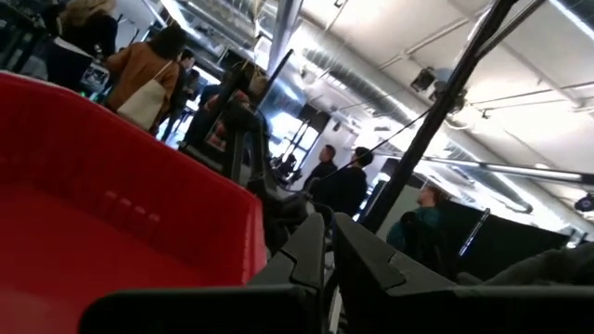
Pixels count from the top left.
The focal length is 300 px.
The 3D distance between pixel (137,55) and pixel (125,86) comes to 0.29 m.
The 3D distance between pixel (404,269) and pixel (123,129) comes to 0.60 m.
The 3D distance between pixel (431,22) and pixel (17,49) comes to 4.60 m.
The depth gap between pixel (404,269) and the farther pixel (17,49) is 3.23 m.
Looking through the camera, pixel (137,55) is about 2.53 m away.
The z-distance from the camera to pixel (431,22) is 3.34 m.
